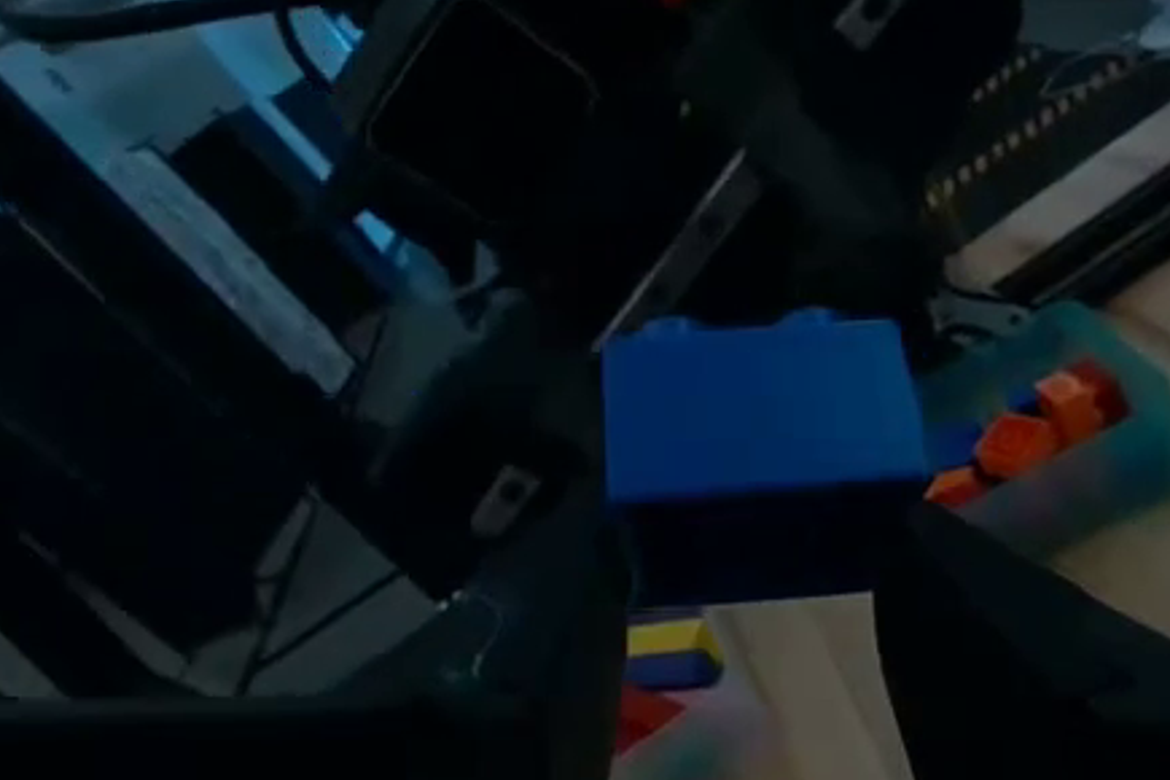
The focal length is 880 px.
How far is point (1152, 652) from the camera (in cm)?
6.5
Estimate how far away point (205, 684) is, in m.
3.217
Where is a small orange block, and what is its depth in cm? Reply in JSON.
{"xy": [961, 485], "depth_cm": 51.2}
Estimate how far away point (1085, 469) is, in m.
0.463
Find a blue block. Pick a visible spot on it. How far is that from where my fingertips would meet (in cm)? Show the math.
Where the fingertips would meet: at (757, 517), depth ≈ 10.9 cm
Blue block: at (762, 418), depth ≈ 8.9 cm
Forward = object depth - fingertip depth = 8.9 - 10.9 = -2.0 cm
Right of the fingertips ≈ -0.1 cm
Down from the fingertips ≈ -1.3 cm
Distance = sqrt(forward^2 + right^2 + down^2) = sqrt((-2.0)^2 + (-0.1)^2 + (-1.3)^2) = 2.4 cm
